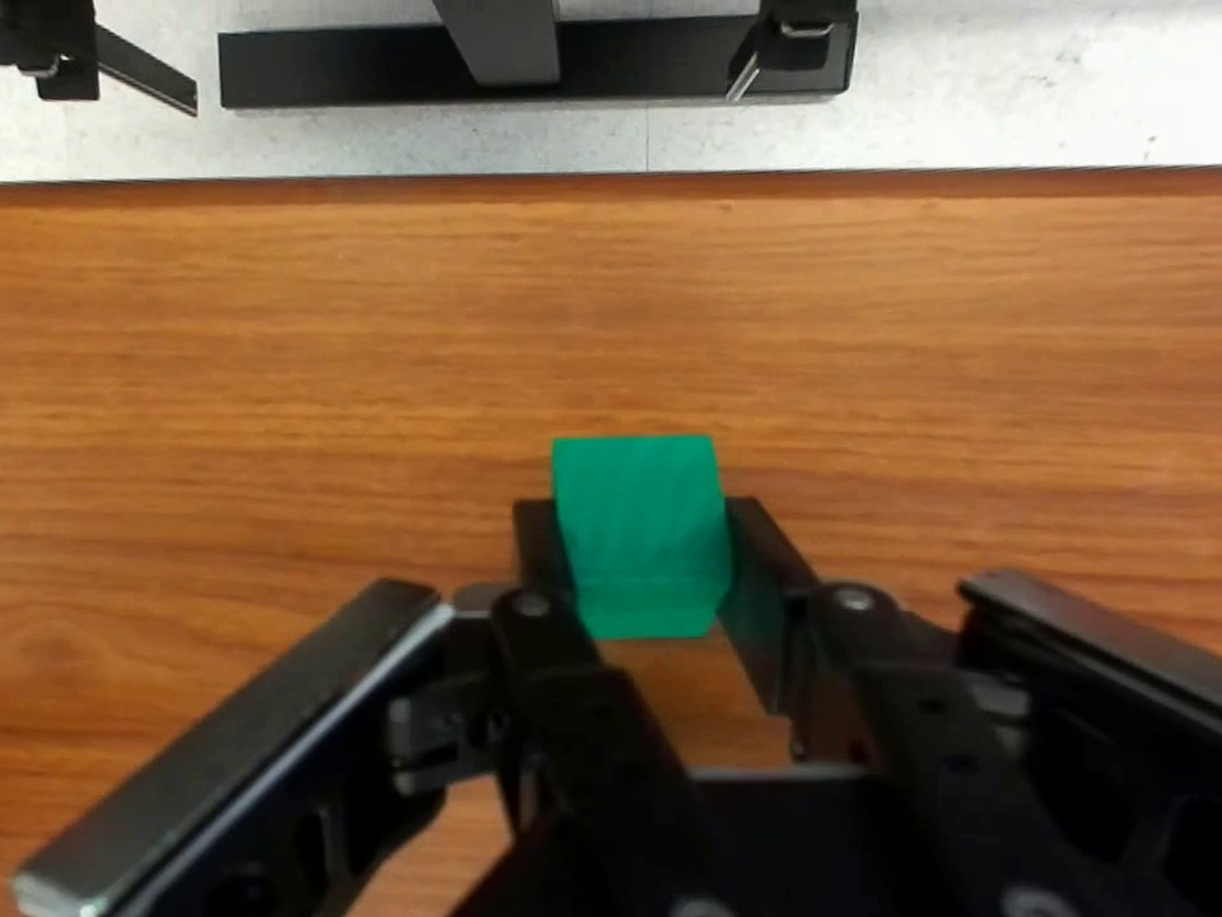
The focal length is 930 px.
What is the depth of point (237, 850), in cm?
8.4
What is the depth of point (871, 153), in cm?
87.8
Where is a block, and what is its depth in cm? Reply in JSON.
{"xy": [640, 511], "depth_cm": 16.0}
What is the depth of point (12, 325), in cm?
23.7
